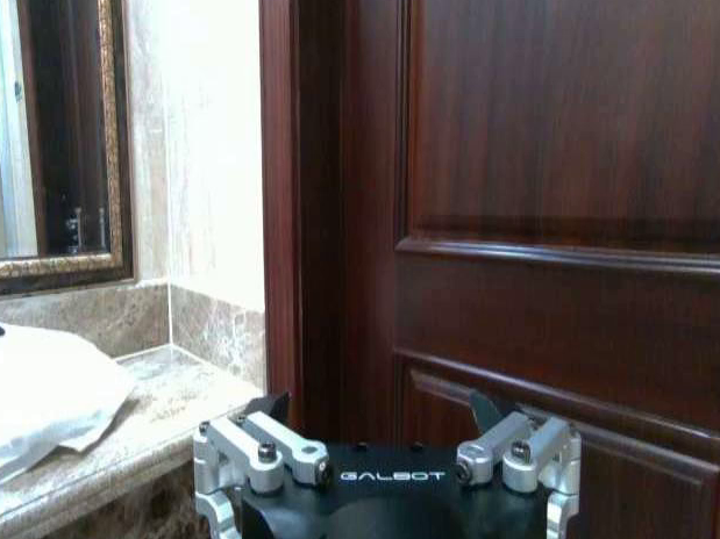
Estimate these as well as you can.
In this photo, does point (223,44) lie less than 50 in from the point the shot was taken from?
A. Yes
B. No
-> A. Yes
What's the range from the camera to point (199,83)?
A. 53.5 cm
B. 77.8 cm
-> B. 77.8 cm
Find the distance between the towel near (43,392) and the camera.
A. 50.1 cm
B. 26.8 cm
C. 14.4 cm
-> A. 50.1 cm
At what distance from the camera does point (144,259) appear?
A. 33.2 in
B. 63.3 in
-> A. 33.2 in
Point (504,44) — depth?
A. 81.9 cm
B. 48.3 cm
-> B. 48.3 cm
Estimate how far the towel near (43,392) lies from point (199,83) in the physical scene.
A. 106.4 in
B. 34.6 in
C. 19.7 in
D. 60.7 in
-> C. 19.7 in
